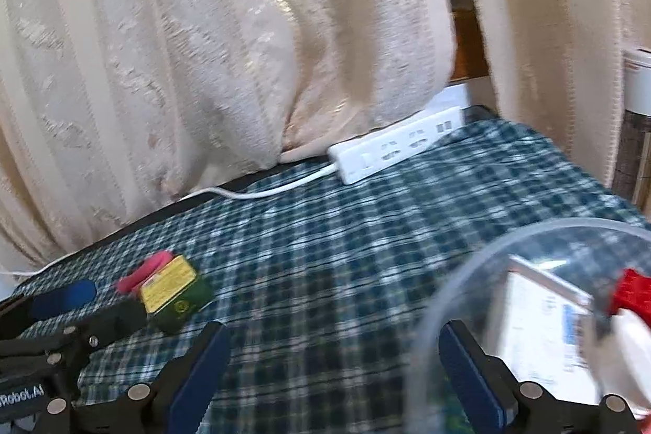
(1) What's the white power strip located at (x=362, y=156)'s width? Answer in centimetres. Digits only.
Solution: 4.6
(2) How far would I have to move to get from the white power strip located at (x=362, y=156) to the yellow label located at (x=158, y=291) in a straight line? Answer in centimetres. Digits only.
Solution: 26.4
(3) Can you tell how far the white power strip located at (x=362, y=156) is from the camera? Answer in centimetres. Digits only.
Solution: 36.5
